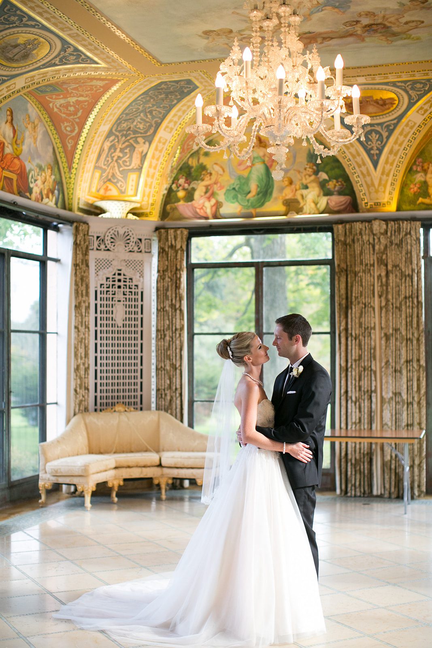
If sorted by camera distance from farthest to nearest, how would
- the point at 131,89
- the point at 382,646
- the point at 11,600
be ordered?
the point at 131,89 > the point at 11,600 > the point at 382,646

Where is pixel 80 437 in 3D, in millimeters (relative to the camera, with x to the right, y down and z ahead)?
(-1717, 1442, 9031)

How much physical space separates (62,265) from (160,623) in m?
6.08

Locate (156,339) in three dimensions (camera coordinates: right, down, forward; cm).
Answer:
(-82, 21, 988)

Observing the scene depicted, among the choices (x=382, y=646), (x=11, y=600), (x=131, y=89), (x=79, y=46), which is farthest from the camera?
(x=131, y=89)

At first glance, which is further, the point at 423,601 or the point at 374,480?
the point at 374,480

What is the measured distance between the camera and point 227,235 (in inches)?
396

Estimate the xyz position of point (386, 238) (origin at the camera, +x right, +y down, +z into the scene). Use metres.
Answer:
(2.23, -1.11, 9.29)

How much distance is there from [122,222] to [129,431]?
2.81 m

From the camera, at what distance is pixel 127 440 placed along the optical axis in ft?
30.6

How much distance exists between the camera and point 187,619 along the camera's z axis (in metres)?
4.34

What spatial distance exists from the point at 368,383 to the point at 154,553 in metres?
4.03

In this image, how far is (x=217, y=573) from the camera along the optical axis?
14.3 feet

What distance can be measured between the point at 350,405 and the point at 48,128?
5253 mm

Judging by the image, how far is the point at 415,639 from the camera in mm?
4328

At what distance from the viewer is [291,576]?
171 inches

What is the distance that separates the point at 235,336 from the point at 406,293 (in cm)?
515

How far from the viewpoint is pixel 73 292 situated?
9492 millimetres

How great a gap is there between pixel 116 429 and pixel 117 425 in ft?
0.17

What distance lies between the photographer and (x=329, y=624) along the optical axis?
4.59 meters

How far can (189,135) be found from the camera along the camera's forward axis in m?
9.70

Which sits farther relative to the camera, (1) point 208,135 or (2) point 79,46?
(1) point 208,135

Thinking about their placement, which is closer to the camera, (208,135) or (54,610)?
(54,610)
